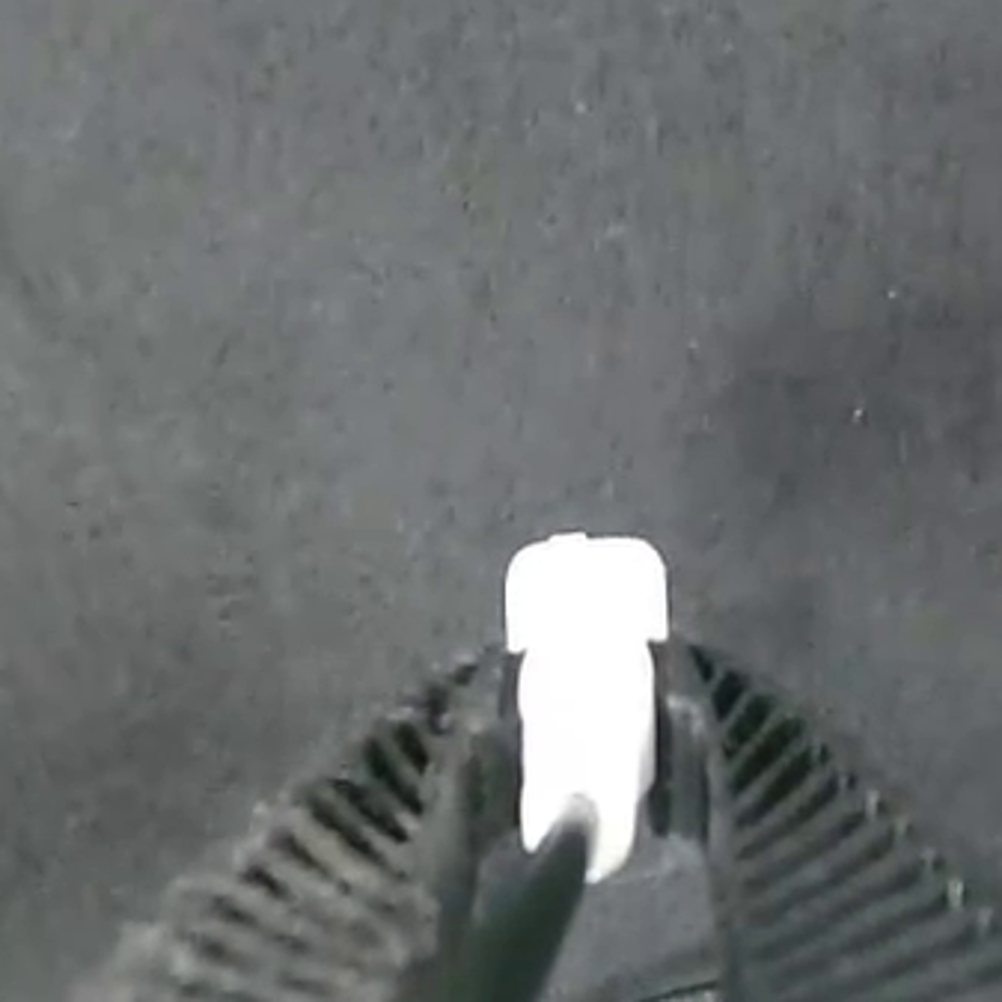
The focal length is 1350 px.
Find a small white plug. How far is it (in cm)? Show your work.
Position in the image: (587, 637)
Edge pixels: (518, 707), (649, 707)
Apparent span = 649 - 518 = 131 px
Physical span ≈ 1.2 cm
Distance = focal length · physical span / apparent span = 1350 · 1.2 / 131 = 12.4 cm
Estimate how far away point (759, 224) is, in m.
0.155
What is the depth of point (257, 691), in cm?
16.6
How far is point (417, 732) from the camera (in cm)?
11.0
